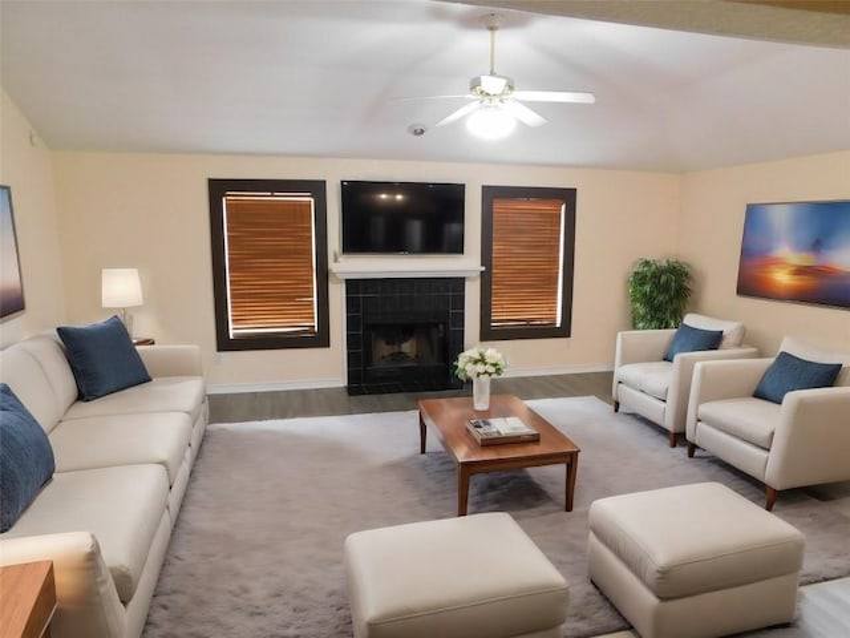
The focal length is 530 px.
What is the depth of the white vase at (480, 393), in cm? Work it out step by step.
Endpoints: (482, 376), (482, 411)
Physical span ~ 24.0 cm
Span in pixels = 411 - 376 = 35 px
Depth = focal length * physical span / span in pixels = 530 * 24.0 / 35 = 363.4 cm
